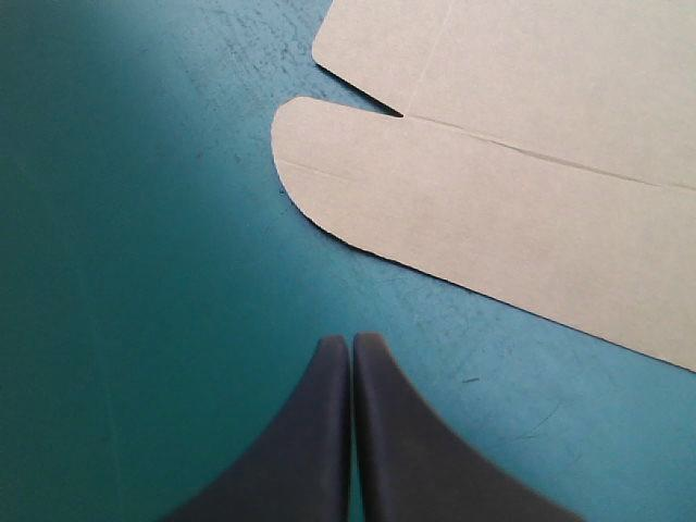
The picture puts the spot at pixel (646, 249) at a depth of 0.311 meters.
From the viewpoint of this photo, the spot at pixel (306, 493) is 0.063 meters away.
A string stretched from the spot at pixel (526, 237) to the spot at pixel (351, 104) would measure 0.160 meters.
